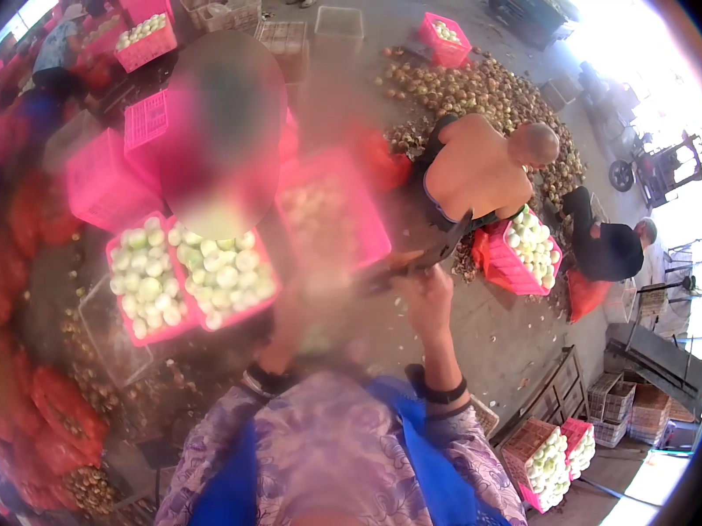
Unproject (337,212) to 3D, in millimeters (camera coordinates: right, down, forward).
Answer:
(-62, -233, 1236)

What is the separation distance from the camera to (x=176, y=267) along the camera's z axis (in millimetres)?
940

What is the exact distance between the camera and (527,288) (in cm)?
135.3

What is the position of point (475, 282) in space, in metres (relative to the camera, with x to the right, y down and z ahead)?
(0.737, 0.112, 1.472)

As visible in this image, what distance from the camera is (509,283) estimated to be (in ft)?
4.688

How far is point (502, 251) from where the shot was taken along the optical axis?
1.382m

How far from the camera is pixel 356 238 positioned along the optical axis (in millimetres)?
1223

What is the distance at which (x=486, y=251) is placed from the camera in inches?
55.86

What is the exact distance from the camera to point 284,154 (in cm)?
124.5

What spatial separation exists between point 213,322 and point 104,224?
919 mm

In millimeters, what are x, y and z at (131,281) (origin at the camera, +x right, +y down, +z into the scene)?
(-910, 75, 849)

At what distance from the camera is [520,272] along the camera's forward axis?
4.437 feet

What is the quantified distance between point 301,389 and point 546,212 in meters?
2.033

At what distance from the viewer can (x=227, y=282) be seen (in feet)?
3.038

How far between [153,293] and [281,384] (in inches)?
31.21
